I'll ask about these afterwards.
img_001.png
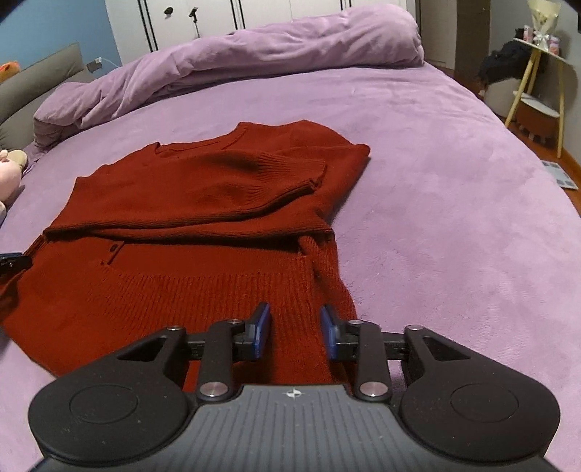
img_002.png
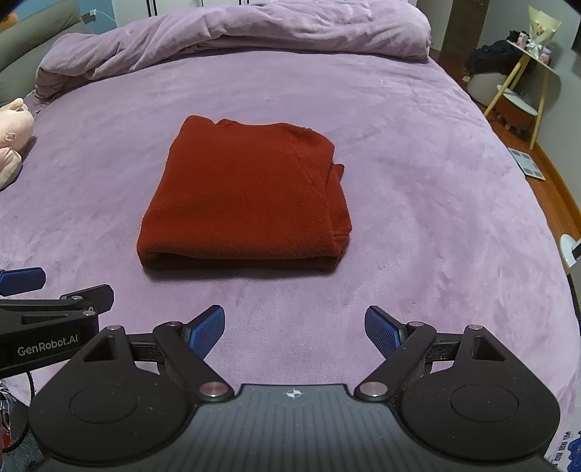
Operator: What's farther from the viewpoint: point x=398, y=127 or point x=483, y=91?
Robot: Point x=483, y=91
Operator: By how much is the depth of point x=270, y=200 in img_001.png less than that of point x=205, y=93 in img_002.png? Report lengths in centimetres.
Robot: 30.0cm
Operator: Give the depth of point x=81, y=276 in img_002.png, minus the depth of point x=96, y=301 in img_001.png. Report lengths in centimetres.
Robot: 10.4cm
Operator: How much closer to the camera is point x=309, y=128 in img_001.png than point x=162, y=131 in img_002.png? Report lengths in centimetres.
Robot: 13.3cm
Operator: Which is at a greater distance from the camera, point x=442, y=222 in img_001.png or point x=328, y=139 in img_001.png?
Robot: Point x=328, y=139 in img_001.png
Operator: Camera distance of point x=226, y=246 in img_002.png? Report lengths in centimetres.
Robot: 25.8cm
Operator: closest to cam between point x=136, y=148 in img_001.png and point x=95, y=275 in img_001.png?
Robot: Point x=95, y=275 in img_001.png
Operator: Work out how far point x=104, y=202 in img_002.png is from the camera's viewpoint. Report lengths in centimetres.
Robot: 34.4cm
